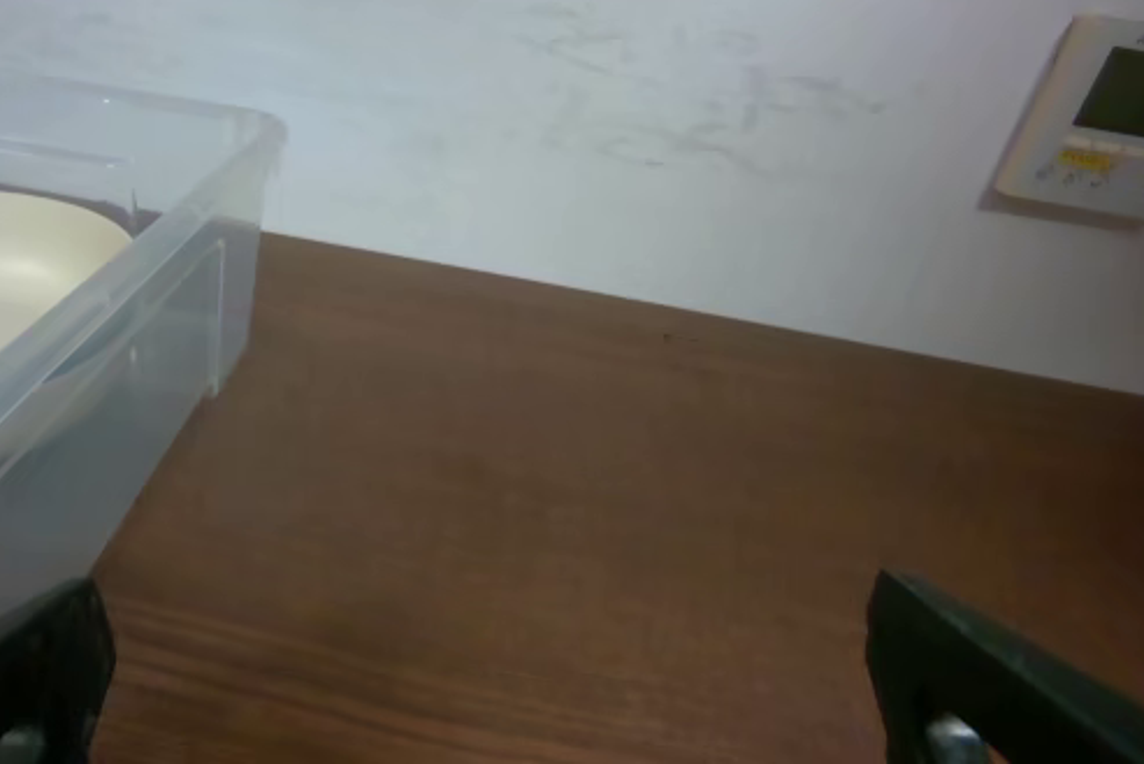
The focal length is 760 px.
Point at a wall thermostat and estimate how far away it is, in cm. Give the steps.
Position in the image: (1114, 152)
Edge pixels: (1106, 211), (1135, 21)
Size in pixels = sqrt((1135 - 1106)^2 + (211 - 21)^2) = 192 px
True size ≈ 13.3 cm
Depth = focal length * true size / size in pixels = 760 * 13.3 / 192 = 52.6 cm
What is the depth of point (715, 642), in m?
0.32
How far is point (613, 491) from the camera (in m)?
0.41
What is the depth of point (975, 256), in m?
0.59
